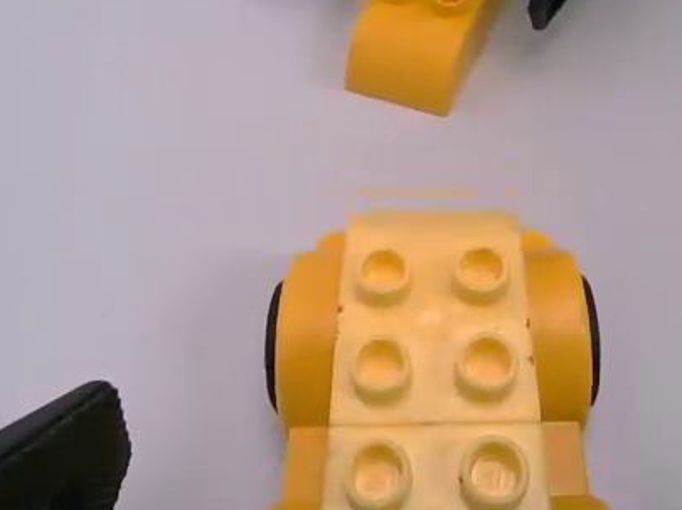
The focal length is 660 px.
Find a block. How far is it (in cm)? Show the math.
Pixel: (421, 27)
Edges: (370, 2), (479, 52)
Span in pixels = √((479 - 370)² + (52 - 2)²) = 120 px
Physical span ≈ 3.5 cm
Distance = focal length · physical span / span in pixels = 660 · 3.5 / 120 = 19.2 cm
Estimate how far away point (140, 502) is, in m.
0.126
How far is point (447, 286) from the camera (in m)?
0.112
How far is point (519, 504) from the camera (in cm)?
9.0
